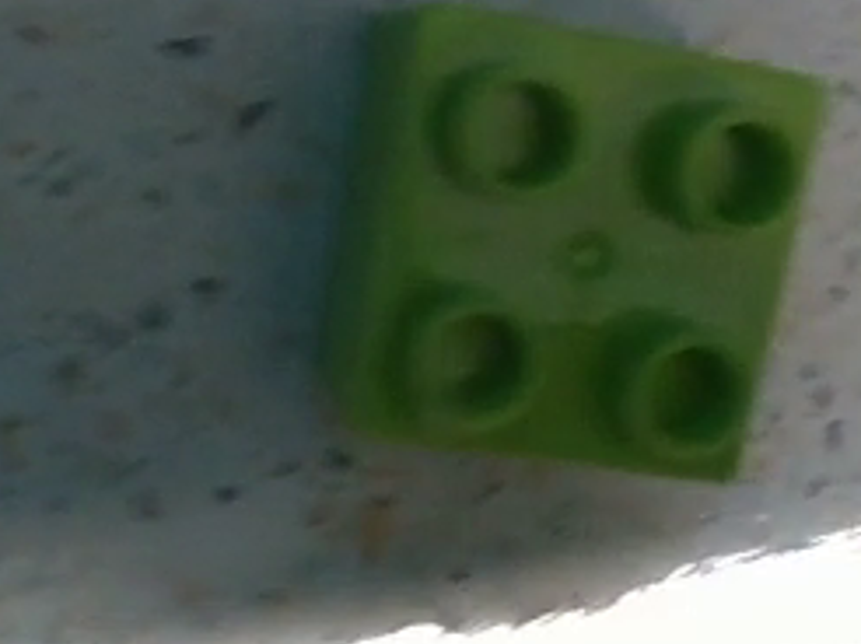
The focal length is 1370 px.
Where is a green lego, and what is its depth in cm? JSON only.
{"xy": [575, 201], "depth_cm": 9.7}
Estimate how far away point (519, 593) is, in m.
0.125
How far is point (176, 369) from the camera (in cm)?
11.5
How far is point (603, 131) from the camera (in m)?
0.096
